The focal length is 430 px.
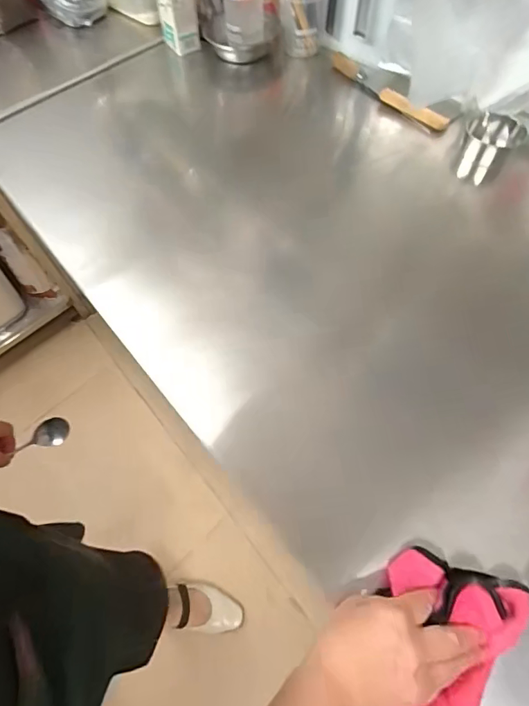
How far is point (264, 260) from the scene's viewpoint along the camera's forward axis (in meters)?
1.333

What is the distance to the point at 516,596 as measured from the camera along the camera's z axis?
18.75 inches

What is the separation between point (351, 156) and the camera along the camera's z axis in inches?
39.88

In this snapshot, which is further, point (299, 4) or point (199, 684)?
point (199, 684)

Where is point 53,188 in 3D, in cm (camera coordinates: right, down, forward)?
(-65.6, -51.2, 121.6)

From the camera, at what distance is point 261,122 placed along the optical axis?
3.424 ft

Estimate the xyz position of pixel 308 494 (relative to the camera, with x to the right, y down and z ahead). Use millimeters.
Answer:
(119, 371, 1336)

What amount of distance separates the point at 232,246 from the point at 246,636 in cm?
102.5

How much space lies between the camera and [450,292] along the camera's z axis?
1076 mm

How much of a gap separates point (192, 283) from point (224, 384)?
360 mm

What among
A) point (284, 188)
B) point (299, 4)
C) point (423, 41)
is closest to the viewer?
point (423, 41)

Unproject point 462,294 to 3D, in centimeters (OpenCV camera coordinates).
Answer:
(47.3, -15.5, 105.2)

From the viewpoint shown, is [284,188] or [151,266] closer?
[284,188]

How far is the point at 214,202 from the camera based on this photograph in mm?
1288

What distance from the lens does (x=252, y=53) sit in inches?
35.04

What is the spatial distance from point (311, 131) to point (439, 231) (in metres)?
0.405

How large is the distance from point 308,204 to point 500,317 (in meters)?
0.555

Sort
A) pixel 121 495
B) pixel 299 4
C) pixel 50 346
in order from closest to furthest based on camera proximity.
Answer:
pixel 299 4 < pixel 121 495 < pixel 50 346

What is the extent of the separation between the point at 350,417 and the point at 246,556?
18.25 inches

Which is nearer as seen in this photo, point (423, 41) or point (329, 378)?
point (423, 41)

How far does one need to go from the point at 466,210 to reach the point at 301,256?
19.14 inches

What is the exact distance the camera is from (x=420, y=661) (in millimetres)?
431

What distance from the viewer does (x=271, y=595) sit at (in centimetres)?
124.6
